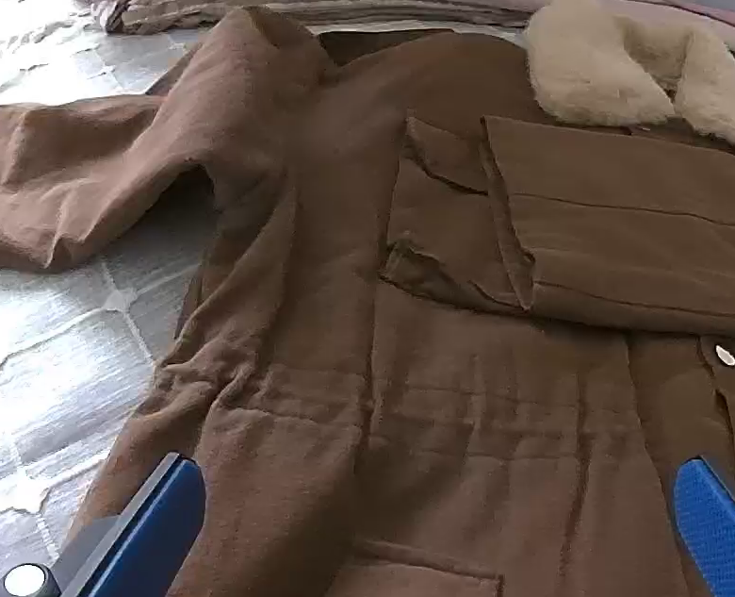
[request] Between the spot at x=524, y=400 and the spot at x=467, y=553, what's closest to the camera?
[reply] The spot at x=467, y=553.
[request] Depth to the spot at x=606, y=337, please.
[reply] ~26.5 cm.
[request] What's the camera depth reading for the spot at x=270, y=394?
[reply] ~21.0 cm.
[request] What is the distance between the camera and the spot at x=124, y=450?
[reply] ~18.3 cm.
[request] Please compute the straight-line distance between the spot at x=124, y=450 and the spot at x=270, y=394.
[reply] ~5.8 cm.
